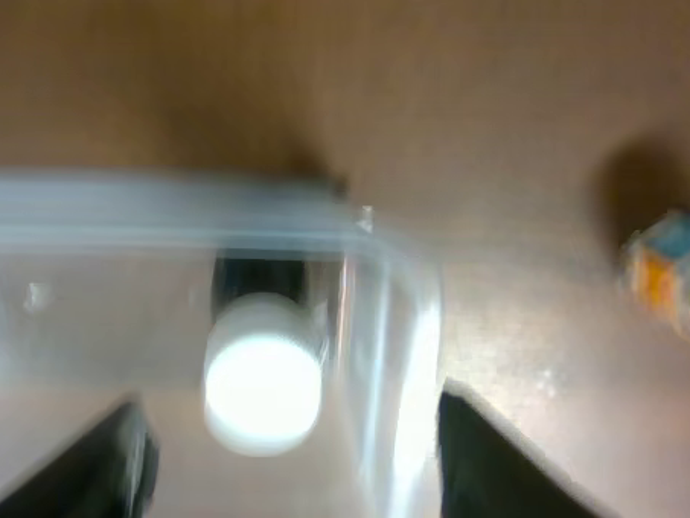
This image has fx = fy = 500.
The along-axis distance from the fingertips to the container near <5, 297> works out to 14 cm.
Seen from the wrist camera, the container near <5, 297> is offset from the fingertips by 13 cm to the left.
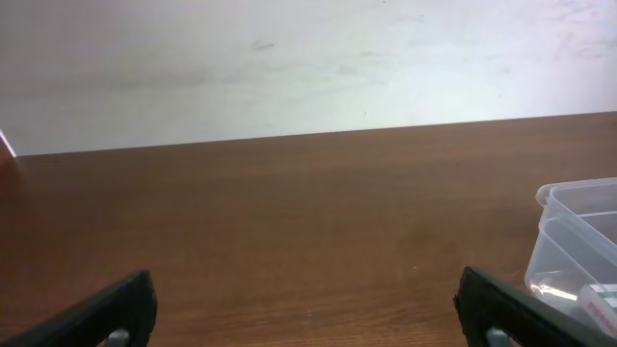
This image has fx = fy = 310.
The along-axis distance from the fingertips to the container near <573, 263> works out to 12 cm.
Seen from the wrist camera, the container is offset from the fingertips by 21 cm to the right.
